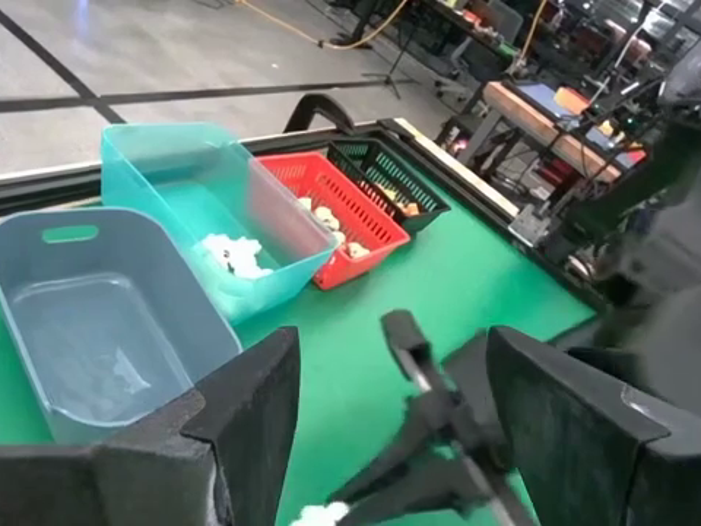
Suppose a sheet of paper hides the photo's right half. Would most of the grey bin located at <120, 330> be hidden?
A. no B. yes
A
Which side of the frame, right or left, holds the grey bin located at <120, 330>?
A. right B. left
B
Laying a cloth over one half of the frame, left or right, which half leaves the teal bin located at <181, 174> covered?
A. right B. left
B
